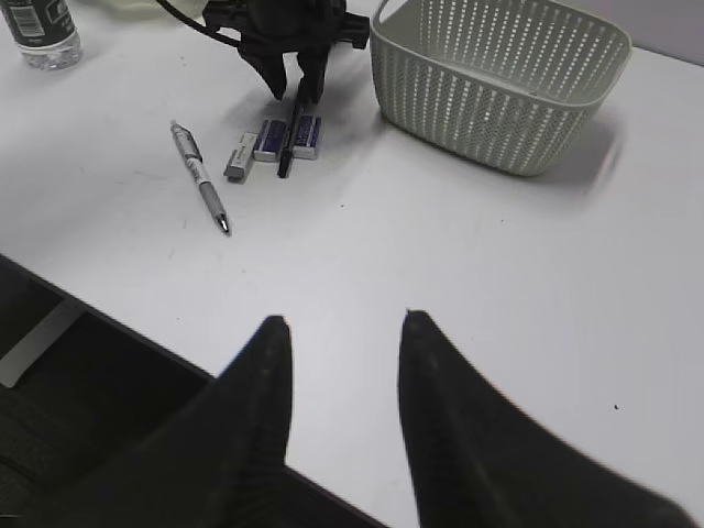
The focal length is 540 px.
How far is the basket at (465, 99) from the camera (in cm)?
44.2
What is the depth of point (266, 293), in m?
0.39
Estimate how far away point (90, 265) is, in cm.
40.4
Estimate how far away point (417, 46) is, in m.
0.56
